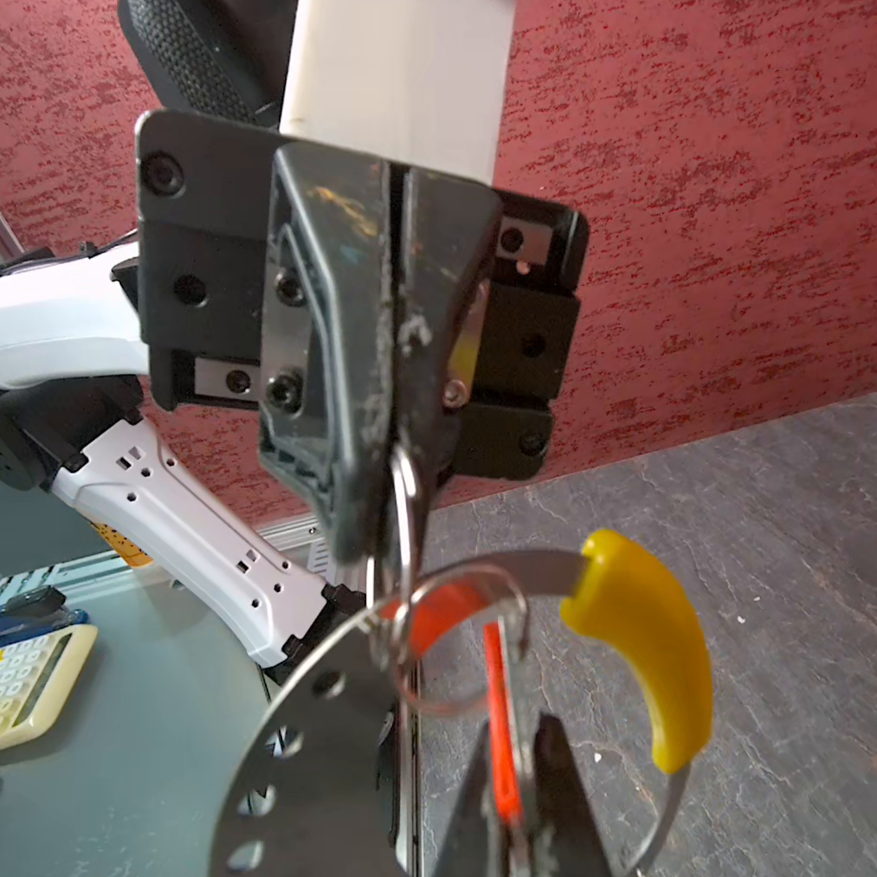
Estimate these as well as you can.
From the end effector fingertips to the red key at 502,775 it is 1.7 cm.
